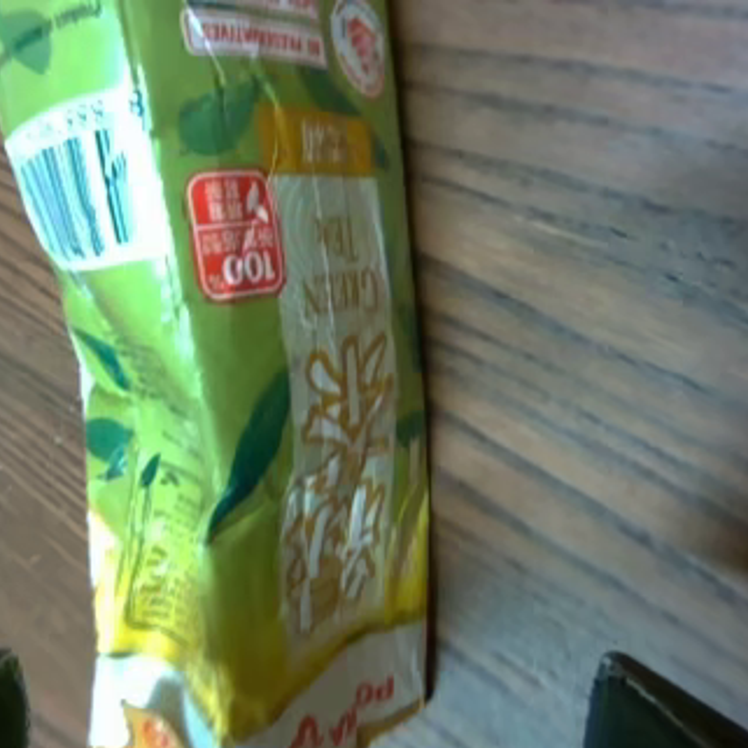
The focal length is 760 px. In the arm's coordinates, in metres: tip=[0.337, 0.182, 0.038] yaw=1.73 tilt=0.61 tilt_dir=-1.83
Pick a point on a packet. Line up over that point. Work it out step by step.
Packet: at (199, 115)
Where the gripper would land: (437, 577)
Error right in the picture ≈ -0.014 m
Error up in the picture ≈ 0.070 m
Picture right, in the arm's axes = (cos(yaw), sin(yaw)) = (cos(1.73), sin(1.73)) = (-0.159, 0.987)
Picture up, in the arm's axes = (-sin(yaw), cos(yaw)) = (-0.987, -0.159)
Move = error right · picture right + error up · picture up = -0.014 · (-0.159, 0.987) + 0.070 · (-0.987, -0.159) = (-0.067, -0.025) m
Goal = tip + move = (0.337, 0.182) + (-0.067, -0.025) = (0.270, 0.157) m
Distance to move = √((-0.067)² + (-0.025)²) = 0.072 m
Lined up to begin with (within 0.02 m)? 0.072 ≥ 0.02, so no
